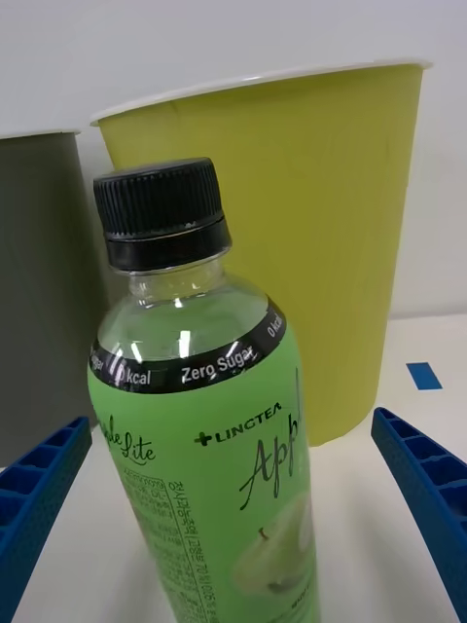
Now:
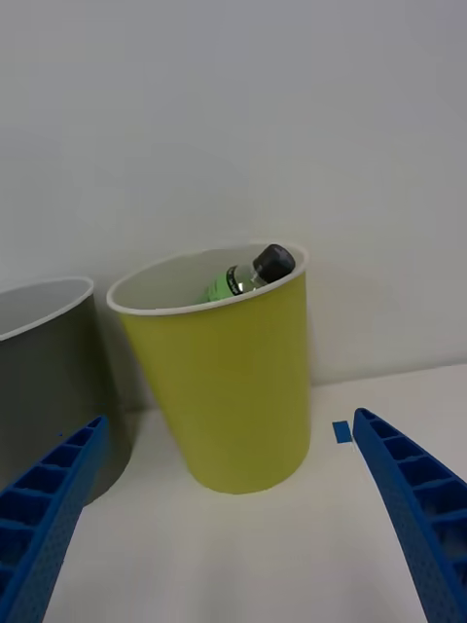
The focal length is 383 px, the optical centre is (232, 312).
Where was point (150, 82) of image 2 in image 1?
out of view
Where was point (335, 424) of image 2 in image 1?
[410, 366]
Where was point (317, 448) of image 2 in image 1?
[389, 394]
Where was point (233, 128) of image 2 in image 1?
out of view
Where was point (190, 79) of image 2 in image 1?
out of view
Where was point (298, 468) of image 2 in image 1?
[363, 419]
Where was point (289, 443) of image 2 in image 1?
[359, 378]
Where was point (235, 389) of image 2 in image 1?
[294, 271]
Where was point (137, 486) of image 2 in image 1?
hidden
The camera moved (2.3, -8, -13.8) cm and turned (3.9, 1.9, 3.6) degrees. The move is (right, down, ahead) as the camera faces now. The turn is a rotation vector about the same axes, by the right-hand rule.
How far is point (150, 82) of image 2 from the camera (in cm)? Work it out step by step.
Match in image 1: out of view, so can't triangulate
Depth ≈ 40.9 cm
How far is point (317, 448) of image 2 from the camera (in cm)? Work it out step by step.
Match in image 1: (389, 394)
Lens distortion: small
Corrected for the turn = (389, 394) rotated by (-3.9, -1.9, -3.6) degrees = (382, 411)
Shift in x = 382 - 317 = 65 px
Pixels from centre = 382 - 232 = 150 px
Depth = (focal length * move right - pixels from centre * move ahead) / shift = (383 * 2.3 - 150 * (-13.8)) / 65 = (880.9 - (-2070)) / 65 = 2950.9 / 65 = 45.4 cm
